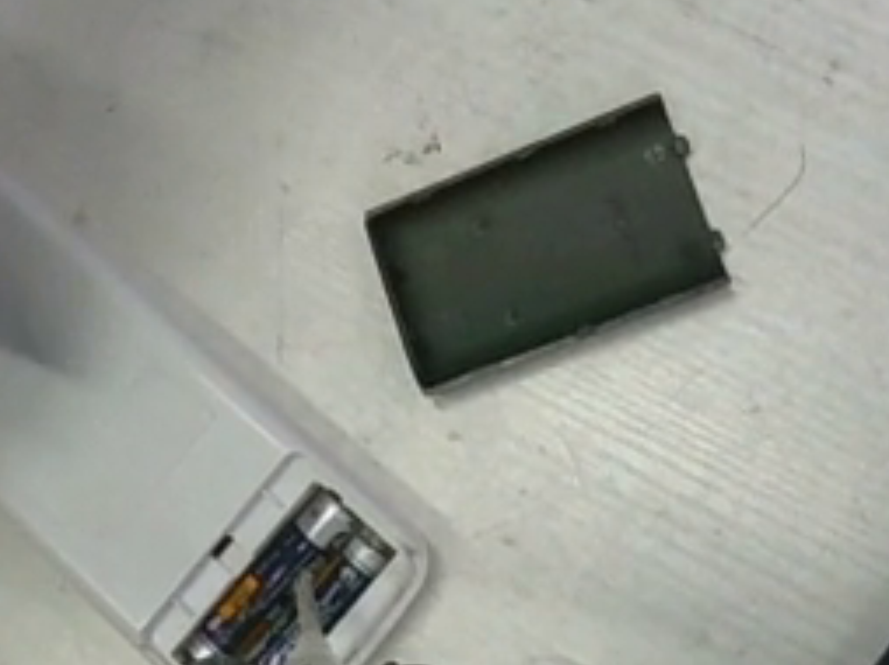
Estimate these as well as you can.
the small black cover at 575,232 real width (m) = 0.04
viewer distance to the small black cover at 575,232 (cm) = 26
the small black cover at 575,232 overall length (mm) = 60
